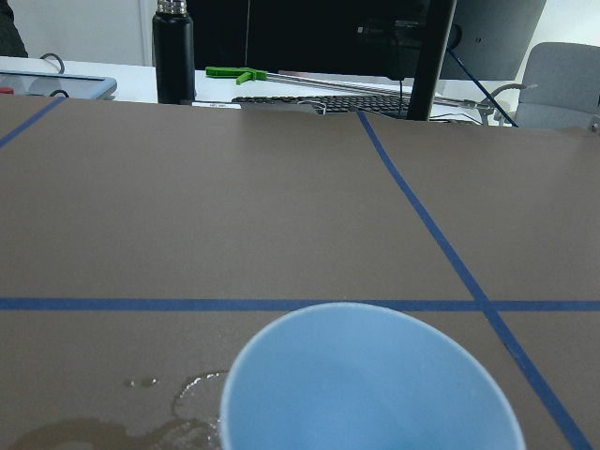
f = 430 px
Pixel x=453, y=274 and pixel x=219, y=227: distance?
(a) 34.1 cm
(b) 17.6 cm
(b)
How far is pixel x=146, y=385 from where the picture was taken?
(a) 20.7 cm
(b) 41.8 cm
(c) 10.2 cm
(a)
What's farther from the viewpoint: pixel x=65, y=82 or pixel x=453, y=274?
(a) pixel x=453, y=274
(b) pixel x=65, y=82
(b)
